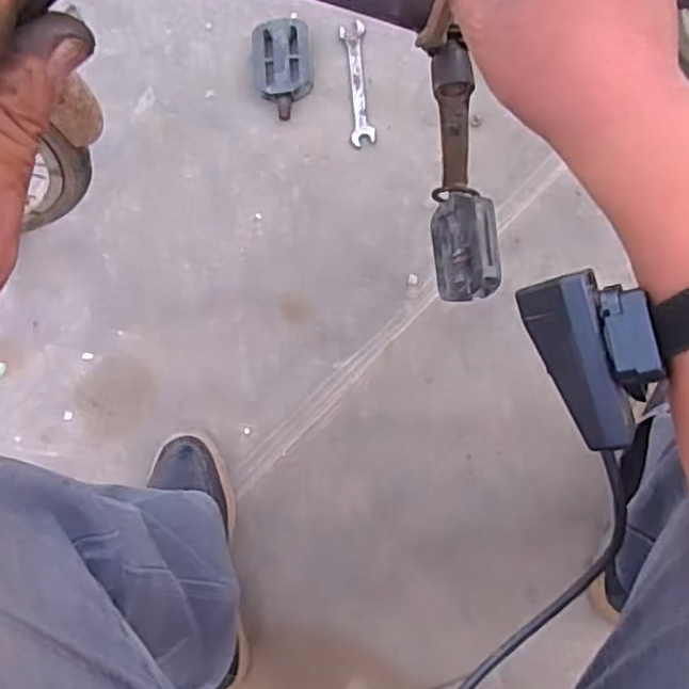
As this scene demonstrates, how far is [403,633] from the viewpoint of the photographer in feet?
2.480

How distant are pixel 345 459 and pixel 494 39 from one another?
0.543m

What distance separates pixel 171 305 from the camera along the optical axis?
0.810m

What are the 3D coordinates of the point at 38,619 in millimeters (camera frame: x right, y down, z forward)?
(-155, 140, 356)

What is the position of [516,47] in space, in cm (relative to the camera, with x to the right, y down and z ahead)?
(6.8, -11.7, 27.5)

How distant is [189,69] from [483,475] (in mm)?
584

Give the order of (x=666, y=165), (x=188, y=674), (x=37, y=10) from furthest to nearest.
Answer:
(x=188, y=674)
(x=666, y=165)
(x=37, y=10)

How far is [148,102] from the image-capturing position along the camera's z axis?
838 mm

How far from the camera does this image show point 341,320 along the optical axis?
0.777 meters

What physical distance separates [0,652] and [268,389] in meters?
0.466

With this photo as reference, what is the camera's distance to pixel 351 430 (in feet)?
2.499

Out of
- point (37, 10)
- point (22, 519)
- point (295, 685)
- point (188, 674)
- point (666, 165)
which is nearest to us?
point (37, 10)

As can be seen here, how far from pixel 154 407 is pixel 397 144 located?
1.335ft

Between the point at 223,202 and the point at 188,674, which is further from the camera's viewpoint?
the point at 223,202

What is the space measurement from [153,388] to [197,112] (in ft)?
1.088

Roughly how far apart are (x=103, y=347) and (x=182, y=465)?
0.178m

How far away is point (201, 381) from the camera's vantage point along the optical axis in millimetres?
792

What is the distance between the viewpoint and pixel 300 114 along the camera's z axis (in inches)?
32.03

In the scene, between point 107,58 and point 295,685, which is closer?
point 295,685

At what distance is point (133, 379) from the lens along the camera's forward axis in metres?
0.804

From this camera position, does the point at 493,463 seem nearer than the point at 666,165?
No

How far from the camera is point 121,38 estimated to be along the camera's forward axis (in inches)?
33.32

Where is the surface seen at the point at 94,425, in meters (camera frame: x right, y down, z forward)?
(-0.289, 0.093, 0.808)
